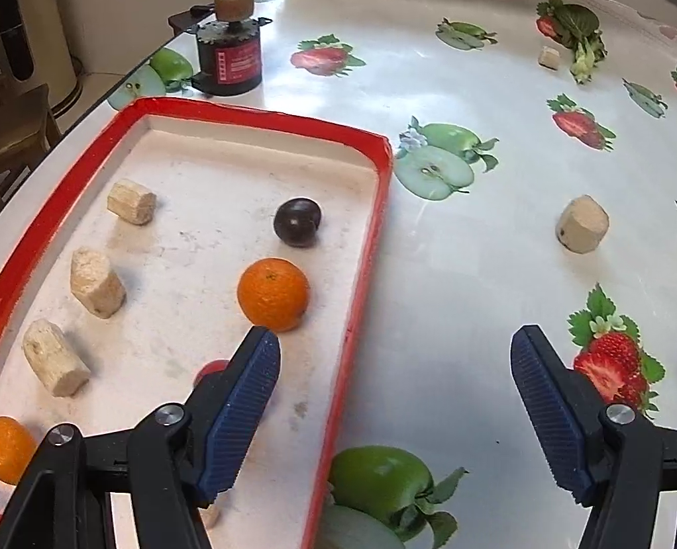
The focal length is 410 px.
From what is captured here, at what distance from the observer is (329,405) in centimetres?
19.3

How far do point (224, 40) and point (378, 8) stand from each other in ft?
0.894

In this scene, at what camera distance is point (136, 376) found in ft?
0.630

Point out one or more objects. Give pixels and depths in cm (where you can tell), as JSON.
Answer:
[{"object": "red-rimmed tray", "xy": [372, 215]}, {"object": "dark plum", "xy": [297, 221], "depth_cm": 22.6}]

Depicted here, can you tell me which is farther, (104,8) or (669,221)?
(104,8)

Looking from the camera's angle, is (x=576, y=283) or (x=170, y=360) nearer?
(x=170, y=360)

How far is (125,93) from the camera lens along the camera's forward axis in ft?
0.970

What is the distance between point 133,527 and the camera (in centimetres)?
15.0

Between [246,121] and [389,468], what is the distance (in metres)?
0.239

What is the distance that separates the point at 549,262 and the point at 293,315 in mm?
170

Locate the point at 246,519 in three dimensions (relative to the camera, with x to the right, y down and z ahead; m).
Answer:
(-0.045, 0.113, 0.160)

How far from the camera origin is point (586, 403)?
2.96 inches

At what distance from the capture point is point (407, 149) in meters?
0.298

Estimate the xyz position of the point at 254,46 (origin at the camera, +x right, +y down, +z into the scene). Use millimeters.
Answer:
(-77, -190, 304)

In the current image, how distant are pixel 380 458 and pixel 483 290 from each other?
115 millimetres

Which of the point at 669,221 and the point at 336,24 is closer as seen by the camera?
the point at 669,221

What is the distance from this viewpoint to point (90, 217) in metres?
0.244

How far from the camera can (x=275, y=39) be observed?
1.278 ft
